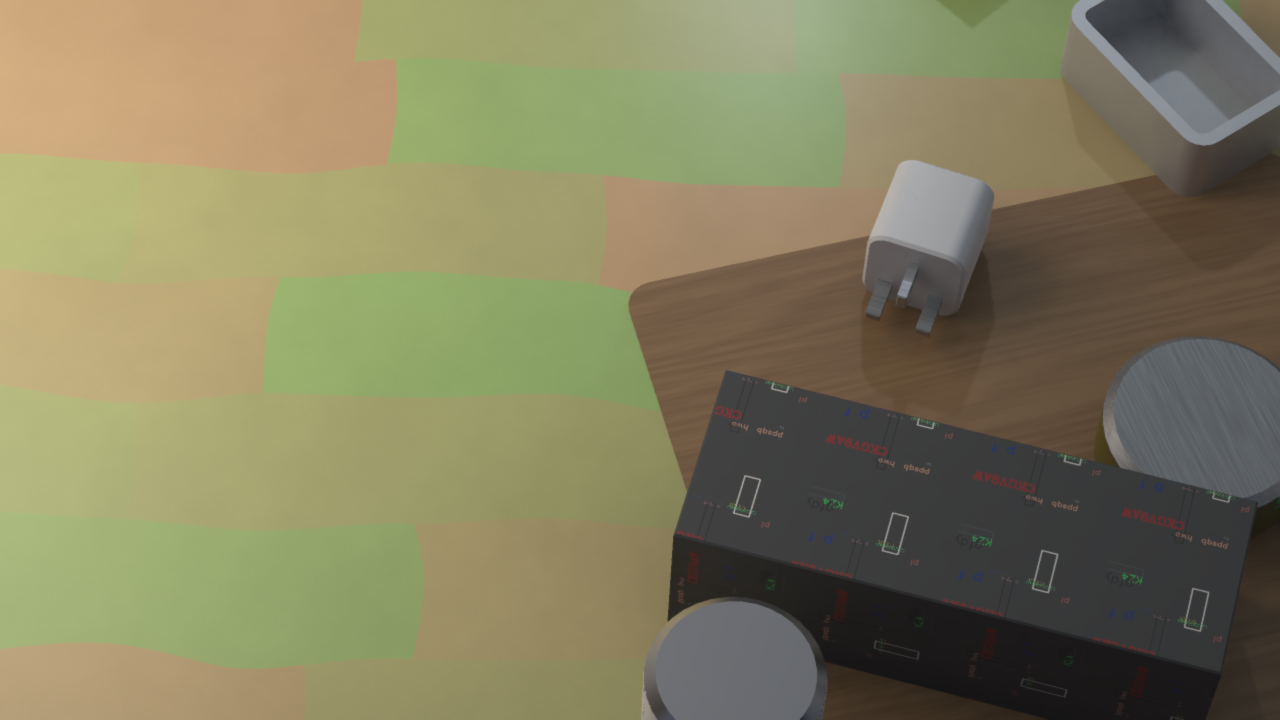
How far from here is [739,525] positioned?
1.362 m

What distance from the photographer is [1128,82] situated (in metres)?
1.524

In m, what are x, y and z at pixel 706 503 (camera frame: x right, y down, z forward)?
(0.026, 0.055, 1.367)

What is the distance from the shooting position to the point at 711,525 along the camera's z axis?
53.61 inches

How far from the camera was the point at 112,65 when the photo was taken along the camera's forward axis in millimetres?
1562

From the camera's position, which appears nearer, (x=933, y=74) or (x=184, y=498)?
(x=184, y=498)

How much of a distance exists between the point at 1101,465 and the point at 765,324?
180 mm

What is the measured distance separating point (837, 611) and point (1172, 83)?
332 millimetres

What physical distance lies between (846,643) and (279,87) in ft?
1.218

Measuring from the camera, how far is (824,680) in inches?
50.10

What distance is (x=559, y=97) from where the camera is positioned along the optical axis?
1559mm

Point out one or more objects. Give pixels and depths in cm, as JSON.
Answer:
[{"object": "charger", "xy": [926, 241], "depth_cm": 146.8}, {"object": "tray", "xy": [1177, 85], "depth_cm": 156.6}]

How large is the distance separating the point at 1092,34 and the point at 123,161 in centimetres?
42.3

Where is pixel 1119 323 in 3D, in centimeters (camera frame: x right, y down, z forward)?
(20.3, -1.5, 150.1)

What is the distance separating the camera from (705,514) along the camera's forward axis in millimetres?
1364

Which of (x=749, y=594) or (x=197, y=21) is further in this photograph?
(x=197, y=21)

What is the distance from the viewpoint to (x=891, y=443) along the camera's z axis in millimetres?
1384

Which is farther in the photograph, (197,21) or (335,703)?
(197,21)
